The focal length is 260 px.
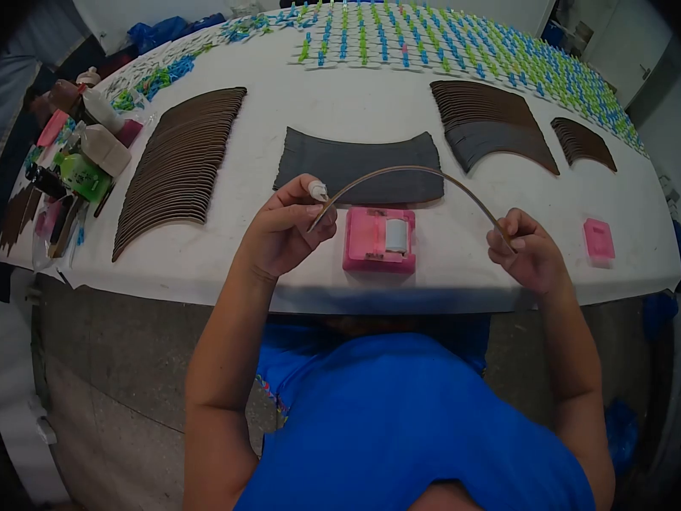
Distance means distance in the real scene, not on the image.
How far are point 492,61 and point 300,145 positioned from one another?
725 mm

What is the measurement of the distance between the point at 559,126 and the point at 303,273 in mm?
809

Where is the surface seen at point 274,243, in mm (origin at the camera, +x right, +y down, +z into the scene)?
(-76, -13, 292)

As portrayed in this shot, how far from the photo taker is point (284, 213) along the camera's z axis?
10.76 inches

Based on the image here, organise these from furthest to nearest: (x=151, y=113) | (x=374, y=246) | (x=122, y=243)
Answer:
(x=151, y=113) > (x=122, y=243) > (x=374, y=246)

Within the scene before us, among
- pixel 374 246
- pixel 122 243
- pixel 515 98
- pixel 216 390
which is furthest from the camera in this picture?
pixel 515 98

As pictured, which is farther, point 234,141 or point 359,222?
point 234,141

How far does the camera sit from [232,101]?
0.535 m

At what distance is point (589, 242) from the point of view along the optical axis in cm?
39.0

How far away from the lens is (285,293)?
43.9 centimetres

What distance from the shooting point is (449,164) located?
18.05 inches

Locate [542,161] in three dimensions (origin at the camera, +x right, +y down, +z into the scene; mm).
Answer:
(476, -225, 447)

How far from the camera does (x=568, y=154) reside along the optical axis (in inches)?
17.94

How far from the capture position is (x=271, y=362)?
0.490 m

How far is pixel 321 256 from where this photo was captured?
426mm

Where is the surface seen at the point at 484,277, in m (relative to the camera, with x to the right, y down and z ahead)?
(0.248, 0.037, 0.399)

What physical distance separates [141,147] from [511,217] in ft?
2.844

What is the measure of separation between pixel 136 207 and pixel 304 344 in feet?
1.687

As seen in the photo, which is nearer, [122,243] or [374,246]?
[374,246]

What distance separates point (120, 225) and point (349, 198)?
1.812 ft

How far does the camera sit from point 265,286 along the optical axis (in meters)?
0.315

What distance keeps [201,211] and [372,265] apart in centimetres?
34.0

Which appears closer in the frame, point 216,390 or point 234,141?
point 216,390
